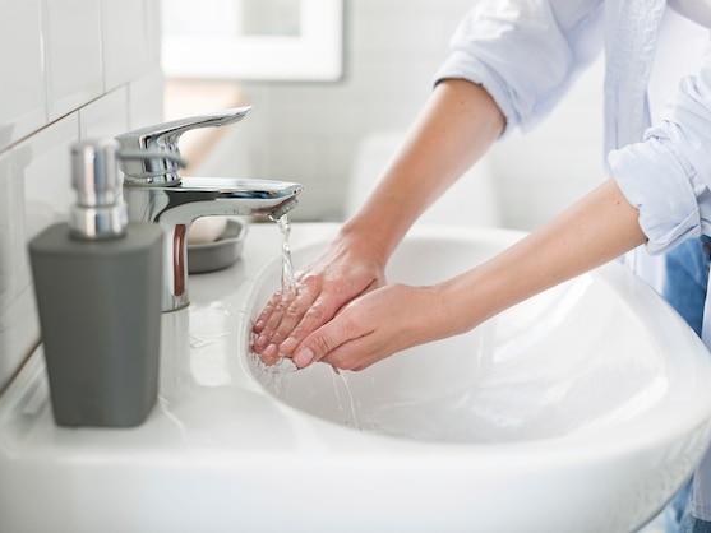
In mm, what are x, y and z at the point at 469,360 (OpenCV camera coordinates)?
(106, 87, 922)

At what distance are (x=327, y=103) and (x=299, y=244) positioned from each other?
60.6 inches

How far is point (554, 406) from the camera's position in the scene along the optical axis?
31.8 inches

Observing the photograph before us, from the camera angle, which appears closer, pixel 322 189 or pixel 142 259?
pixel 142 259

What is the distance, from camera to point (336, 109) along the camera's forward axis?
246 centimetres

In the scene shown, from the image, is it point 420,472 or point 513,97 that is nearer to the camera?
point 420,472

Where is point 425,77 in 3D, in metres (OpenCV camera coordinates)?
(0.17, -0.47, 2.44)

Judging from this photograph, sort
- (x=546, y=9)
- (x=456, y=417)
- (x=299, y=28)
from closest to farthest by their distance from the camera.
(x=456, y=417), (x=546, y=9), (x=299, y=28)

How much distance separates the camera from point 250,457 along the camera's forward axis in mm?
539

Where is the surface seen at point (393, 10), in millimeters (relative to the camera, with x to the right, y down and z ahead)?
(92, -618, 2387)

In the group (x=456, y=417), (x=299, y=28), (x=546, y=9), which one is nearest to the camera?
(x=456, y=417)

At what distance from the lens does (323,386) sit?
0.85 meters

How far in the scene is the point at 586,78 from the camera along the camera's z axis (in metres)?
2.38

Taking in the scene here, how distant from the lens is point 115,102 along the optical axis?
2.79ft

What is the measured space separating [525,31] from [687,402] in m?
0.54

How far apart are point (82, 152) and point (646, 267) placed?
75cm

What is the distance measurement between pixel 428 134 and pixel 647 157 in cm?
31

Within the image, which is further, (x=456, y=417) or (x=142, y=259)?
(x=456, y=417)

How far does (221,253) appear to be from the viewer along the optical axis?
89cm

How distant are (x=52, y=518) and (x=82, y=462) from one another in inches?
1.5

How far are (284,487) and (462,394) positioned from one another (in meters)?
0.37

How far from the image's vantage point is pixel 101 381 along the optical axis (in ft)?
1.77

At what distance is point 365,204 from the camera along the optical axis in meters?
0.94
